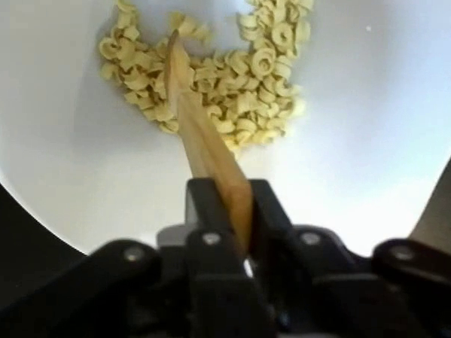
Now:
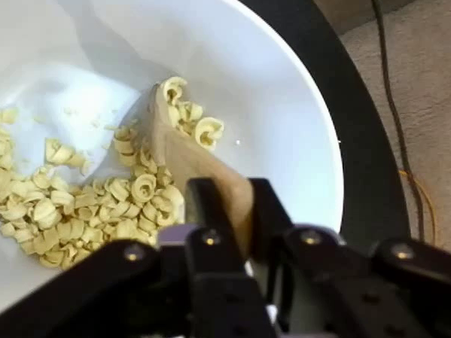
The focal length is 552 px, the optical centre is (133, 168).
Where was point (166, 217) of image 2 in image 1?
[287, 87]
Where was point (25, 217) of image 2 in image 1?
[147, 86]
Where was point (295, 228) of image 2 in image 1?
on the gripper
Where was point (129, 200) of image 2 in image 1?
[248, 73]
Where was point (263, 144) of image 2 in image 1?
[392, 31]
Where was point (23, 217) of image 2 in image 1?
[146, 86]
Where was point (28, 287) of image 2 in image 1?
[147, 149]
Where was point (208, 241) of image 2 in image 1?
on the gripper
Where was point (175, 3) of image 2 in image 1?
out of view
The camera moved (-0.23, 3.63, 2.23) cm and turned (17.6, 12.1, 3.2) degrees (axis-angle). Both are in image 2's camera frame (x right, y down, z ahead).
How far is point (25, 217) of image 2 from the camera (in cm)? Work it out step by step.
In image 1: (147, 86)
Lens distortion: small
Without the rotation = (147, 86) rotated by (-17.6, -12.1, -3.2) degrees = (28, 260)
Shift in y = 260 - 217 = 43 px
Pixels from centre = 260 - 168 = 92 px
Depth = (focal length · move down - pixels from centre · move ahead) / shift = (552 · 3.63 - 92 · 2.23) / 43 = (2003.76 - 205.16) / 43 = 1798.6 / 43 = 41.8 cm
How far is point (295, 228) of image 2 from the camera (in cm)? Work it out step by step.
In image 1: it moves with the camera, so can't triangulate
Depth by eye ≈ 13.6 cm
